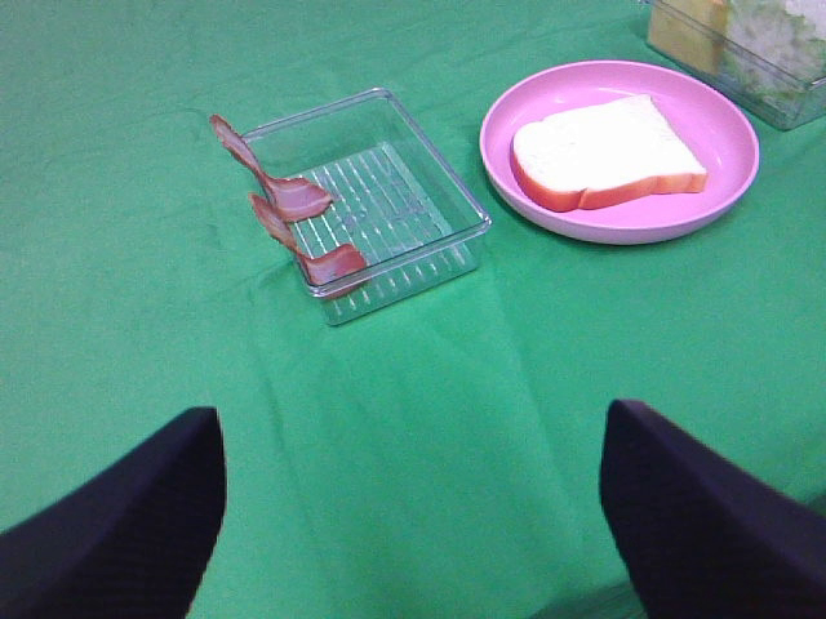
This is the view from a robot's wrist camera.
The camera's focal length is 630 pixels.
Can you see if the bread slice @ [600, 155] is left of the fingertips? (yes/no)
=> No.
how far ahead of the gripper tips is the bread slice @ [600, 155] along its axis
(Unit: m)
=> Something like 0.397 m.
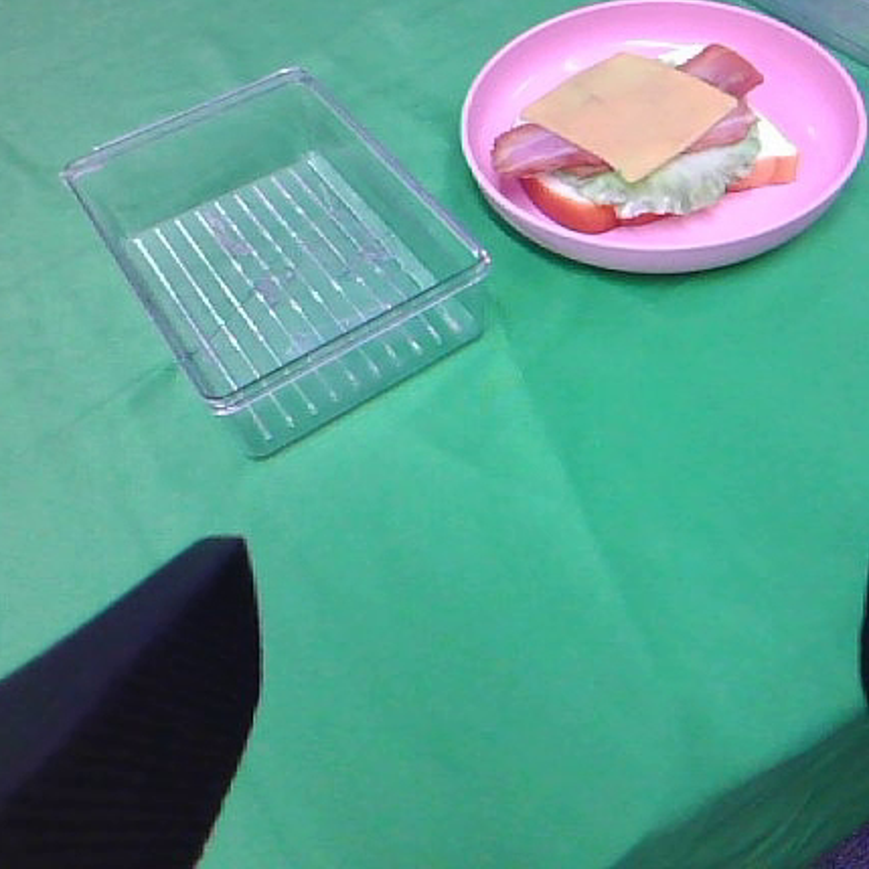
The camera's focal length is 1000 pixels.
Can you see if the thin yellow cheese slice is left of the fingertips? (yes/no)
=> No.
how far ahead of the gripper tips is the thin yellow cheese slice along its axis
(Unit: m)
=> Something like 0.418 m.
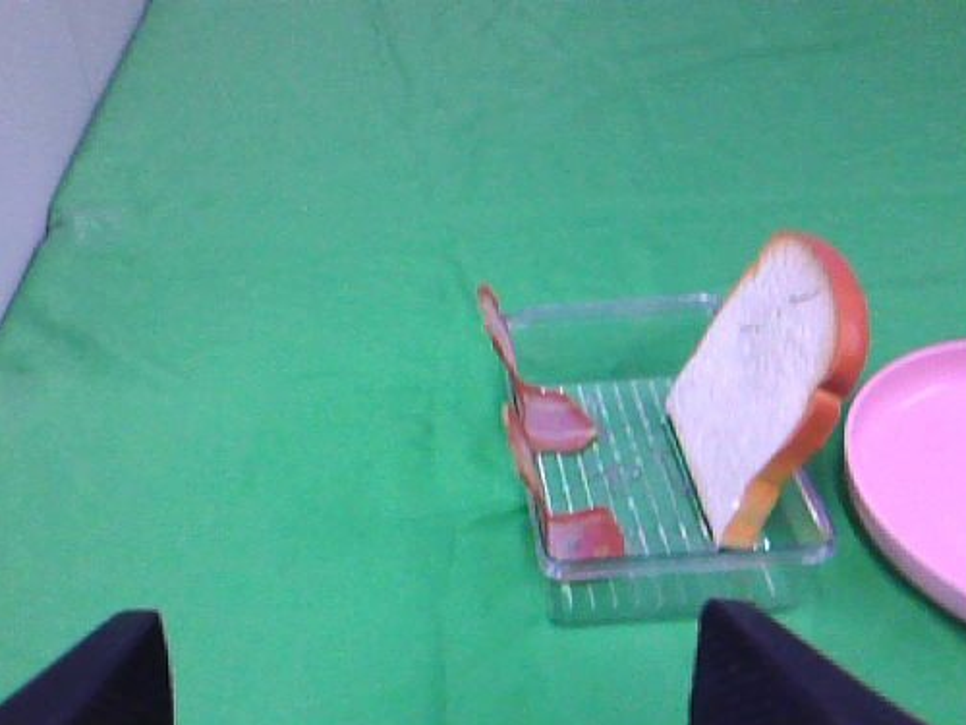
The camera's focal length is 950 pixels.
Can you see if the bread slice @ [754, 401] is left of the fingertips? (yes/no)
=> No.
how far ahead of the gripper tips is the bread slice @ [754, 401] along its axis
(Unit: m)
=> Something like 0.336 m.
